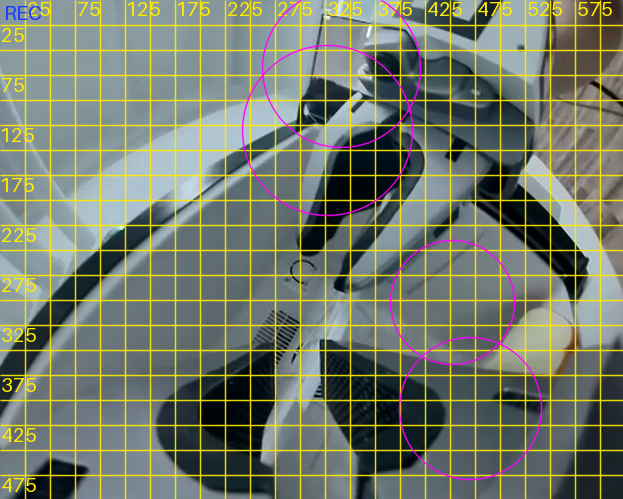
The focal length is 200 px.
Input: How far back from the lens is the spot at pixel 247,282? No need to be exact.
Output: 266mm.
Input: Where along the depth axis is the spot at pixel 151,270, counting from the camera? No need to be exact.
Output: 98mm.
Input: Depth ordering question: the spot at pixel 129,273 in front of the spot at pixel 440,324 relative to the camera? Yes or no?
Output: Yes.
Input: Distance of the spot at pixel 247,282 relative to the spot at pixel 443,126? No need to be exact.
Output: 260mm.
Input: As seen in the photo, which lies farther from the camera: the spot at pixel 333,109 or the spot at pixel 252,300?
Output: The spot at pixel 252,300.
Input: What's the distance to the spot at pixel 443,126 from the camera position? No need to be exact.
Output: 80mm.
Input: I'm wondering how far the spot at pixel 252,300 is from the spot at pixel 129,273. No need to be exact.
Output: 225mm.
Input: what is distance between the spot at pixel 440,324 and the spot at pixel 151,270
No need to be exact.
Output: 409mm.
